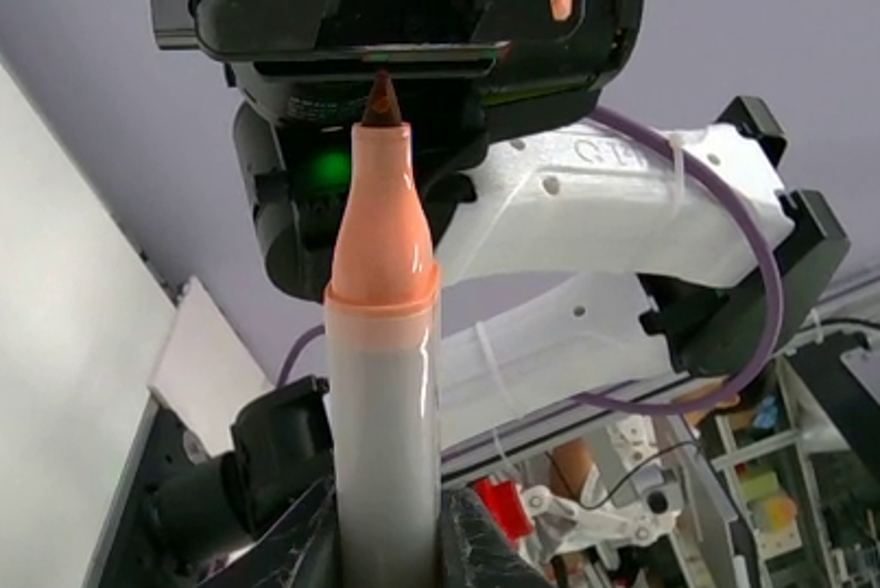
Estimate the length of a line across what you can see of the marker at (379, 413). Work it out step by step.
Physical span ≈ 1.5 cm
Edge pixels: (330, 413), (437, 413)
Span in the image = 437 - 330 = 107 px
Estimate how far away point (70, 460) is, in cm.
49.9
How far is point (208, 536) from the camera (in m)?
0.53
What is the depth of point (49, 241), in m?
0.57
